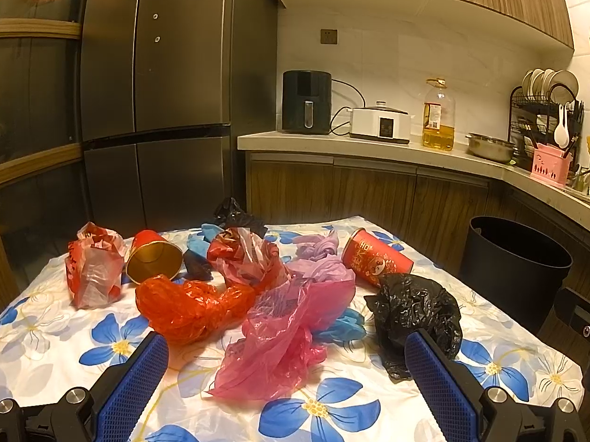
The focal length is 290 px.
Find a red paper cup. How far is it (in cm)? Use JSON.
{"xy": [375, 262], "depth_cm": 34.7}
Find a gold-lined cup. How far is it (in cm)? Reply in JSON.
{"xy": [153, 257], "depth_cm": 36.7}
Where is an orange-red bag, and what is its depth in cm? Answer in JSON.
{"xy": [189, 300], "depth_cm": 23.7}
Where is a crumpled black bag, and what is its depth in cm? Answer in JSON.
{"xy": [419, 314], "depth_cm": 24.4}
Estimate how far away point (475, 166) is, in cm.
81.3
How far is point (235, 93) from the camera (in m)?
0.884
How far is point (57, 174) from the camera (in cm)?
93.9
